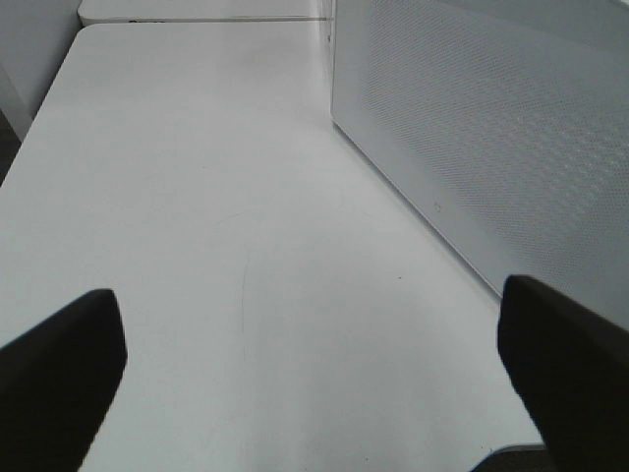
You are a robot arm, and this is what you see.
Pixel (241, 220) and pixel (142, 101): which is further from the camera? pixel (142, 101)
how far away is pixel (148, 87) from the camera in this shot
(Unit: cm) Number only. 59.6
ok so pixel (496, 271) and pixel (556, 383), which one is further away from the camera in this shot pixel (496, 271)
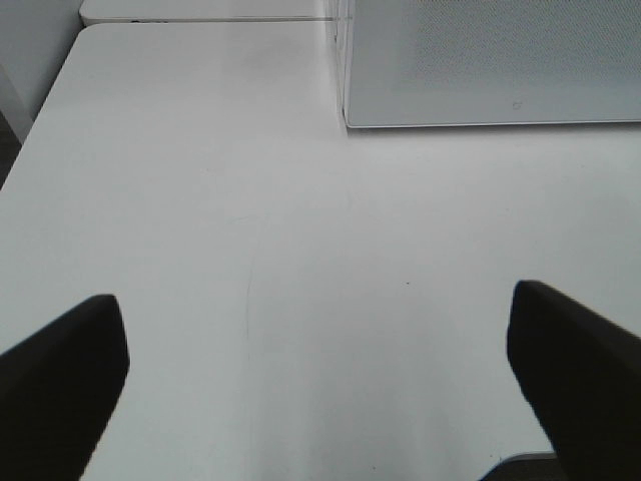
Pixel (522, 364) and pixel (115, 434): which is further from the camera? pixel (115, 434)
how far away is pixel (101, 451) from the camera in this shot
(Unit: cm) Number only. 32.9
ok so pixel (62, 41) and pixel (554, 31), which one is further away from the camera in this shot pixel (62, 41)
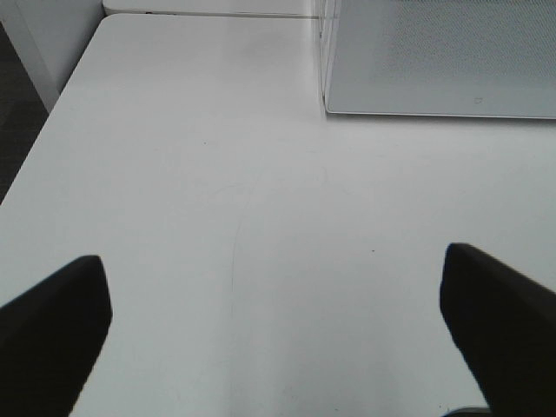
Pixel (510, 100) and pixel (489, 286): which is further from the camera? pixel (510, 100)
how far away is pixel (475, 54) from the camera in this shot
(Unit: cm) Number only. 46.4
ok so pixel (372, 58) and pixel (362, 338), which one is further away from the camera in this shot pixel (372, 58)
